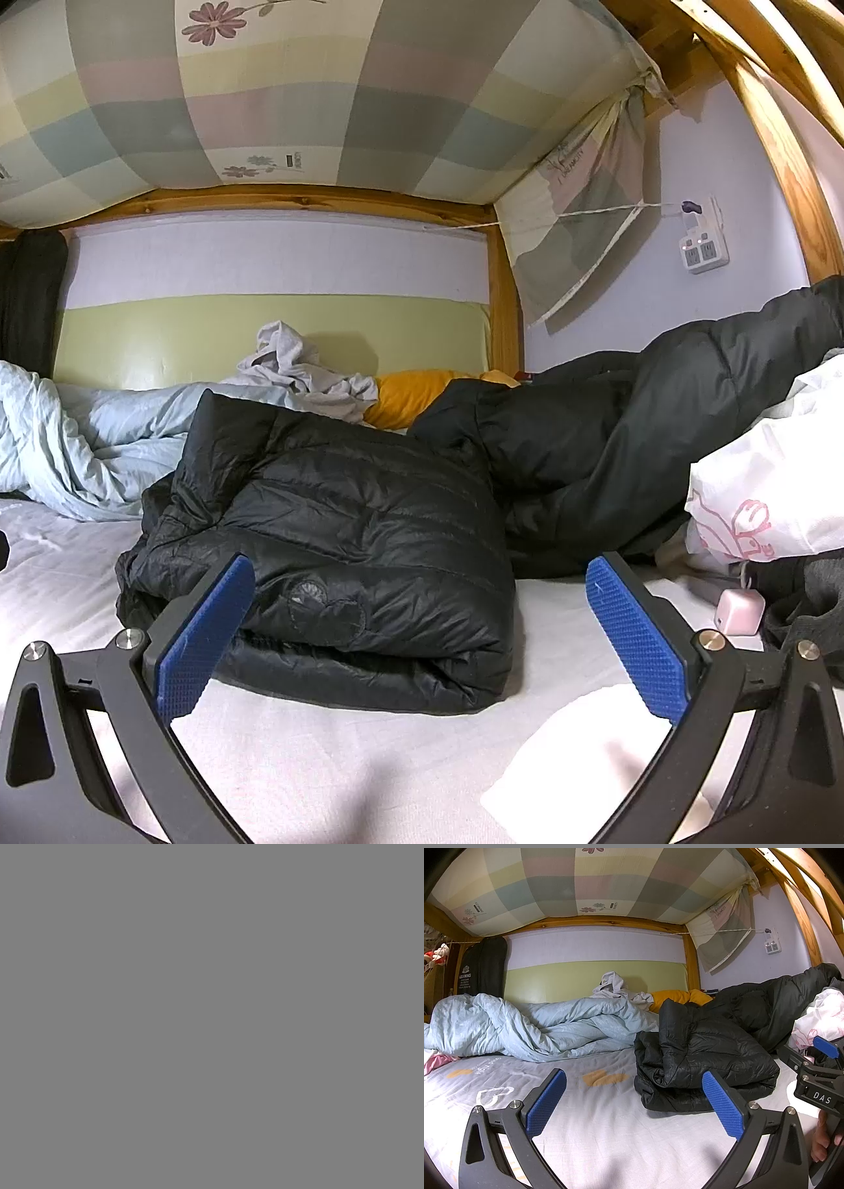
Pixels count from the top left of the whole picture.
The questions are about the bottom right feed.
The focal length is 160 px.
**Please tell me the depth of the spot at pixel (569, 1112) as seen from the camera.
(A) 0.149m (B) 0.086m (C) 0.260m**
(C) 0.260m

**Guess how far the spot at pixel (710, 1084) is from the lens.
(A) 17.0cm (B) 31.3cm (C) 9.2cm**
(C) 9.2cm

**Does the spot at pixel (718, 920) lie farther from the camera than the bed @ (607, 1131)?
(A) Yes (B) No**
(A) Yes

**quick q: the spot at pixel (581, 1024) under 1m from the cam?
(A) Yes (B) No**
(A) Yes

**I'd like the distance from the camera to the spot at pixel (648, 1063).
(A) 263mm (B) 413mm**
(A) 263mm

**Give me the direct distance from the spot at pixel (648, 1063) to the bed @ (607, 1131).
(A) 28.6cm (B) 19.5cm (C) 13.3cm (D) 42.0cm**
(C) 13.3cm

